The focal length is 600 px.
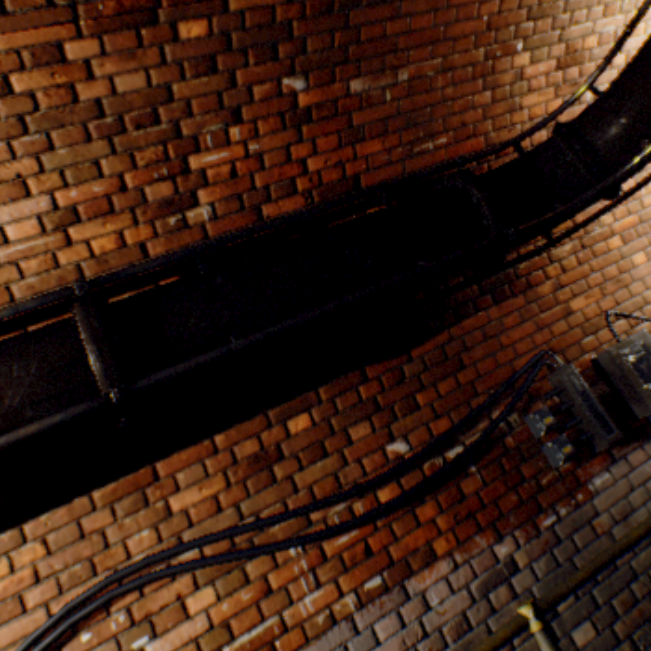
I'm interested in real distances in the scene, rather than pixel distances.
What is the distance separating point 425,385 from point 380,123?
1.61m

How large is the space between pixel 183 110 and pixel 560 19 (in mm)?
2471

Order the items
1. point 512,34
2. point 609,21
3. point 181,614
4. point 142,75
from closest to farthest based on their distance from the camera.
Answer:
point 142,75 < point 181,614 < point 512,34 < point 609,21

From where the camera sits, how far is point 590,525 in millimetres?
3637

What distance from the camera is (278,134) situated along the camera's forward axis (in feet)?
10.1

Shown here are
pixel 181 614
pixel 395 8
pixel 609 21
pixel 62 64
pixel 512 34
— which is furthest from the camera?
pixel 609 21

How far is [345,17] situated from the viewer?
282 cm

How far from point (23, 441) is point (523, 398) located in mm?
2794

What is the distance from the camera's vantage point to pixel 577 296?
13.5 feet

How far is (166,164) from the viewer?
9.51 feet

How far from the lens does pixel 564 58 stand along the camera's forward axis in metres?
3.68

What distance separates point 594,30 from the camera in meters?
3.67

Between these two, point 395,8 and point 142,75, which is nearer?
point 142,75

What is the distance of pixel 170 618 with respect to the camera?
3.15 meters

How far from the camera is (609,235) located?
4.25 metres

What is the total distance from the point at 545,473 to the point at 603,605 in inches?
28.6

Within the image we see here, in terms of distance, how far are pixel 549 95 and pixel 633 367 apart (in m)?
1.88

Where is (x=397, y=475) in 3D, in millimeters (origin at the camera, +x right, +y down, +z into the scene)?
(424, 830, 3550)

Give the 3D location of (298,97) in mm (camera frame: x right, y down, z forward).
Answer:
(-138, -1205, 3001)

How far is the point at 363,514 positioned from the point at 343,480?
22cm

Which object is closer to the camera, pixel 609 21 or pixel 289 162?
pixel 289 162

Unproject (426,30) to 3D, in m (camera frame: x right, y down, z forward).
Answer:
(0.57, -1.65, 3.09)

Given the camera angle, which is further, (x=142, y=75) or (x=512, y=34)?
(x=512, y=34)
